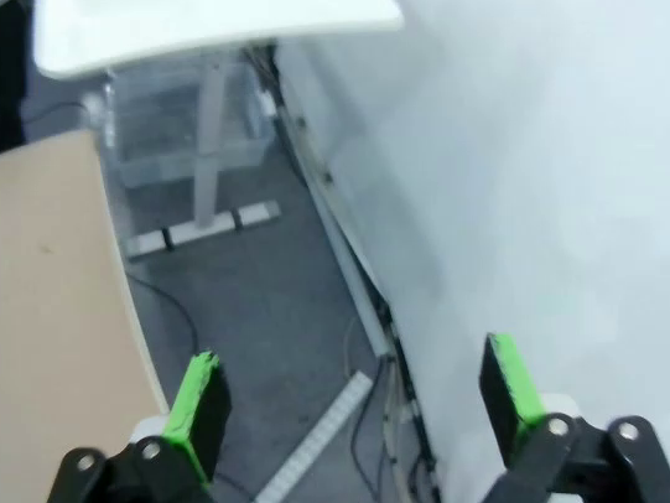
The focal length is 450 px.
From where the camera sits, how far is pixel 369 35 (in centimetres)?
108.5

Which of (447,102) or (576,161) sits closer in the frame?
(576,161)

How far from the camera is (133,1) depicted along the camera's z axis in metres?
0.56

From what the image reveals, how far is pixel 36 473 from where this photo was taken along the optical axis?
30.7 centimetres

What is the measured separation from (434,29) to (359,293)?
755 mm

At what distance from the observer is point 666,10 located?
43.7 cm

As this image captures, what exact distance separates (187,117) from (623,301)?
4.683 ft

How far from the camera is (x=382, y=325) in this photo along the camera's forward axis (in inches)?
49.92

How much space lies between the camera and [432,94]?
36.87 inches

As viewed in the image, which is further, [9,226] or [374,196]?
[374,196]

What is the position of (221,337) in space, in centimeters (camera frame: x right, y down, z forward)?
(-30.5, 23.1, 116.1)

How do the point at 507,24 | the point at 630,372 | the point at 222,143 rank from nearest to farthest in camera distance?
1. the point at 630,372
2. the point at 507,24
3. the point at 222,143

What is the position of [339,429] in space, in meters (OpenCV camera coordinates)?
(0.013, 0.474, 1.134)

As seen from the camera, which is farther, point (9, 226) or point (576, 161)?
point (576, 161)

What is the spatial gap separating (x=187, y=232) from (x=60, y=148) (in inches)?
32.59

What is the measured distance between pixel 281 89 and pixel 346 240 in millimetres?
668

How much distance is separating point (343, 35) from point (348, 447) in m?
1.15

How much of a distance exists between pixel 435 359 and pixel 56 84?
165.2 cm

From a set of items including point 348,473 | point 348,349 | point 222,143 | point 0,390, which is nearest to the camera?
point 0,390

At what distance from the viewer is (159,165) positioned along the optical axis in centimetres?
119.3

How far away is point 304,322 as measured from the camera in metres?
1.24

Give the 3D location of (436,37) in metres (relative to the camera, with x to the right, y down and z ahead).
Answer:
(0.222, -0.467, 0.888)

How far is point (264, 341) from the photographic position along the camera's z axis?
3.900 feet
